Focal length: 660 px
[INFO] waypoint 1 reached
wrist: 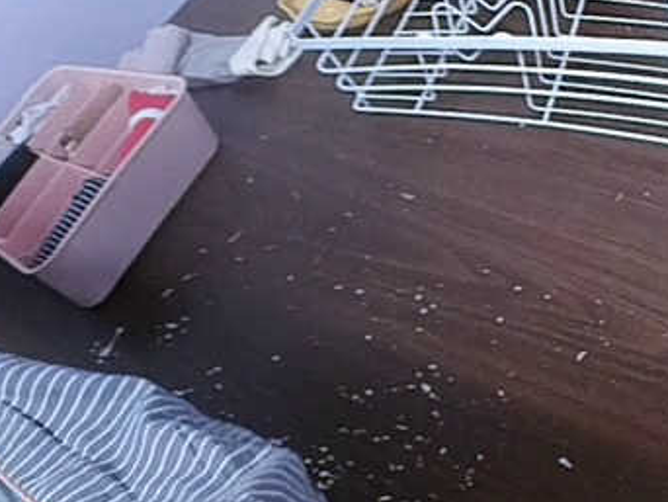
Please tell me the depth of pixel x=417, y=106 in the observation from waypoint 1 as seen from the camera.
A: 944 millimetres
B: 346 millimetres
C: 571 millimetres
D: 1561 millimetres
C
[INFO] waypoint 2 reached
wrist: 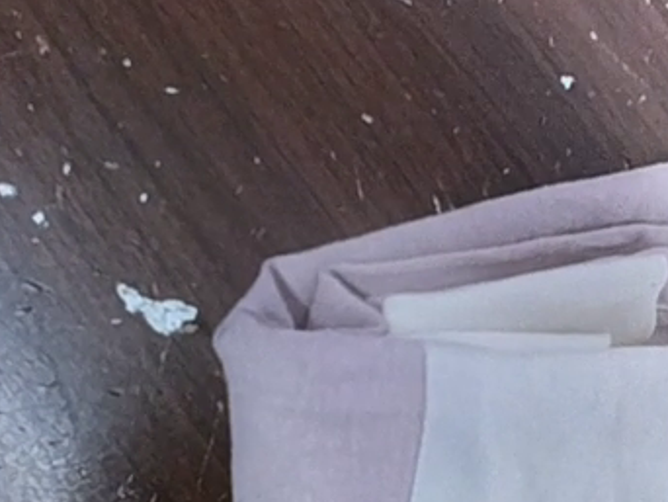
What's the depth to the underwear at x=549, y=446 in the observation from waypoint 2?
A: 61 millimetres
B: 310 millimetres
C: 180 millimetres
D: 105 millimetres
D
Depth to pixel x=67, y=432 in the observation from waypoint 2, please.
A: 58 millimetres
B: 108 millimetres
B
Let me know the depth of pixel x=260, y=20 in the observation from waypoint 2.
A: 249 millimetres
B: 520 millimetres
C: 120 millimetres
C
